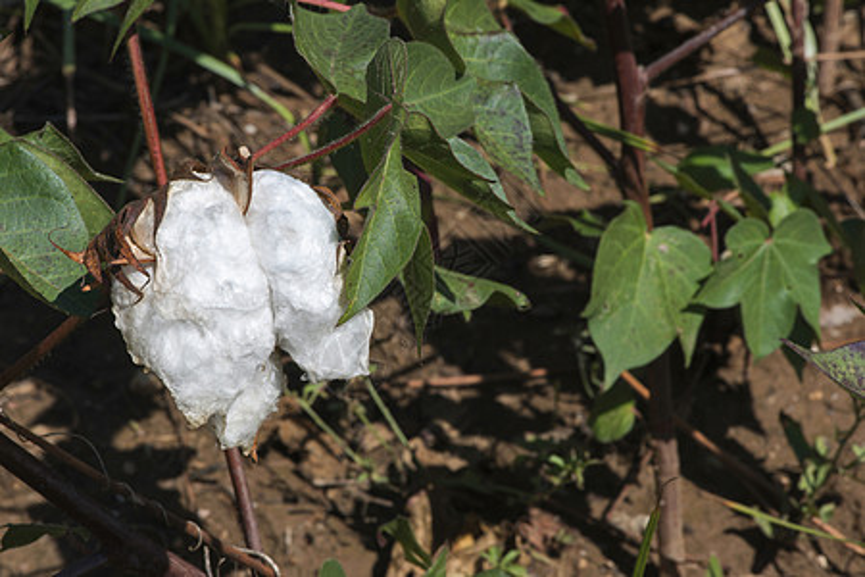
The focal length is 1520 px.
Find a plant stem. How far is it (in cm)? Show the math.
Position in the image: (147, 108)
Opposite edges: (131, 35), (162, 185)
Span in the image = sqrt((162 - 131)^2 + (185 - 35)^2) = 153 px
Real span ≈ 4.1 cm
Depth = focal length * real span / span in the image = 1520 * 4.1 / 153 = 40.7 cm
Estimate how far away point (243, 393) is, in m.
0.349
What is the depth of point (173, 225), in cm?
33.3
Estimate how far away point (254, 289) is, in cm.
33.4
